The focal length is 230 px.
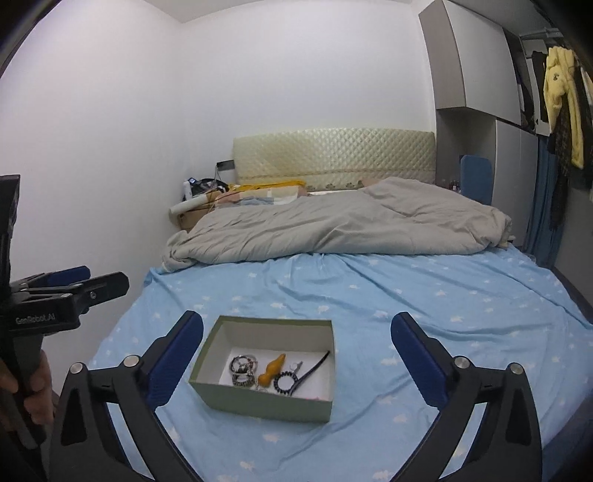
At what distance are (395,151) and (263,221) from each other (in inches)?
50.73

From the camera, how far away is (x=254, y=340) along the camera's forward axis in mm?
484

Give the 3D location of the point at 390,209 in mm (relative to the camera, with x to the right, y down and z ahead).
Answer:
(519, -205, 1143)

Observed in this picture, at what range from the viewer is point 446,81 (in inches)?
44.81

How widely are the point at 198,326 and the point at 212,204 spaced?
172.1cm

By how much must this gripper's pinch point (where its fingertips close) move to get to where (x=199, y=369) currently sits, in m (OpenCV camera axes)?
(-0.174, 0.187, 0.221)

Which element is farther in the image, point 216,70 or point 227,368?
point 216,70

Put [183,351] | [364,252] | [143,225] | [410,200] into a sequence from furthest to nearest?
[143,225] → [410,200] → [364,252] → [183,351]

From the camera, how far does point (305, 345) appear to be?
1.548ft

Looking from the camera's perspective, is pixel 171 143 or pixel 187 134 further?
pixel 187 134

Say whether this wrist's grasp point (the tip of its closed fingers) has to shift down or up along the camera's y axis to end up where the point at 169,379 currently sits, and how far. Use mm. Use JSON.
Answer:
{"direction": "down", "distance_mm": 17}

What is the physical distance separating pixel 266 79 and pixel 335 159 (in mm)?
952

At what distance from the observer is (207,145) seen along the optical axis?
1.851 metres

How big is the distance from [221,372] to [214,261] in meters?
0.520

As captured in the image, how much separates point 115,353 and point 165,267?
44.3 cm

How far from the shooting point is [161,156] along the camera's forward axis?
1.427 m

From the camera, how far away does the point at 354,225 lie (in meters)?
0.872

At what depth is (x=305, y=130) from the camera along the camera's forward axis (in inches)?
66.54

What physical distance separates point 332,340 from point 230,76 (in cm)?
217.0

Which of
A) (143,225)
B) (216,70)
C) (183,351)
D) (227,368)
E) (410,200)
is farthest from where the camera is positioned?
(216,70)

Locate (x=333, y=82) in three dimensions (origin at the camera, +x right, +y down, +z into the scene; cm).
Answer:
(33.0, -140.3, 154.4)

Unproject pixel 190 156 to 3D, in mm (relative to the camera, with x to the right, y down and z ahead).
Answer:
(-973, -856, 1858)

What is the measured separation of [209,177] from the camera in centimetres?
197.9

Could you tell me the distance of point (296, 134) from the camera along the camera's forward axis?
1704 millimetres

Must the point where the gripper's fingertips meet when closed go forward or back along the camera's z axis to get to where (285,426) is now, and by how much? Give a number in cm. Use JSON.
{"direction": "forward", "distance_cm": 19.0}

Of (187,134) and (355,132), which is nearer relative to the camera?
(355,132)

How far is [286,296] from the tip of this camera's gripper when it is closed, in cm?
55.5
